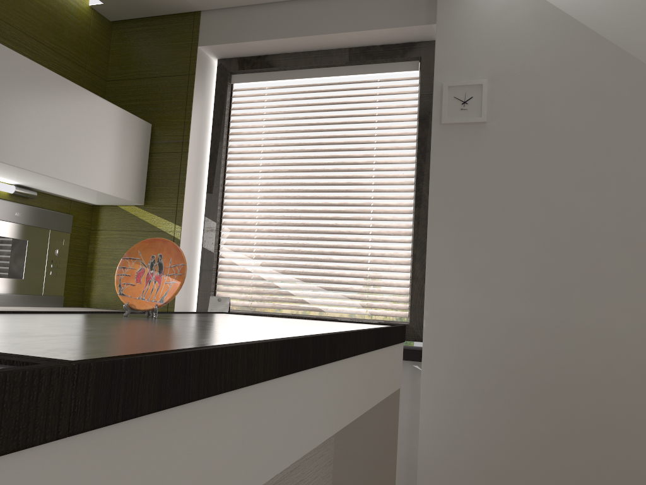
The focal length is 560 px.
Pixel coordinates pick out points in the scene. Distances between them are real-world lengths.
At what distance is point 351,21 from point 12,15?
1.53 meters

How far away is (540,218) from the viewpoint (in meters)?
2.20

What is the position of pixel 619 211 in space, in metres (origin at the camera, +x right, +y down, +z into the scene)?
(1.12, -0.12, 2.12)

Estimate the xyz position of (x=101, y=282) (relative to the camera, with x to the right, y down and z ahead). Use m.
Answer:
(-1.17, 0.21, 2.94)

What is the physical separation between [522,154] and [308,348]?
1.66 meters

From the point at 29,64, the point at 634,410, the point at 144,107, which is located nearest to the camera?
the point at 634,410

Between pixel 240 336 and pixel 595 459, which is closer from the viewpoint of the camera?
pixel 240 336

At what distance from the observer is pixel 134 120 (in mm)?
2806

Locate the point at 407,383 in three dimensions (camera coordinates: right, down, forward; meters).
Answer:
(0.36, 0.60, 2.39)

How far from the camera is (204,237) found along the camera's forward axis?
9.72 feet

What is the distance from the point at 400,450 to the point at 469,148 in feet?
4.27

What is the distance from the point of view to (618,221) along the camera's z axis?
6.94ft

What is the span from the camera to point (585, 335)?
2105 millimetres

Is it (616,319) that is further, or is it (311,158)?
(311,158)

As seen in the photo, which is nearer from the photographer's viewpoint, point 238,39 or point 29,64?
point 29,64

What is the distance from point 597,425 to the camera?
6.74 feet

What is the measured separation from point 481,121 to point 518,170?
0.83ft

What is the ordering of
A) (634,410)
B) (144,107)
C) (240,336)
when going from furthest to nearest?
(144,107) > (634,410) > (240,336)

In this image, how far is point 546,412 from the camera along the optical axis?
2114mm

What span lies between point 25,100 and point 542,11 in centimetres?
210

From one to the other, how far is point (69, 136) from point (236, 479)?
210 centimetres

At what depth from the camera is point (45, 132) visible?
2.27m

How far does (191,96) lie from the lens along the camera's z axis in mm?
2905
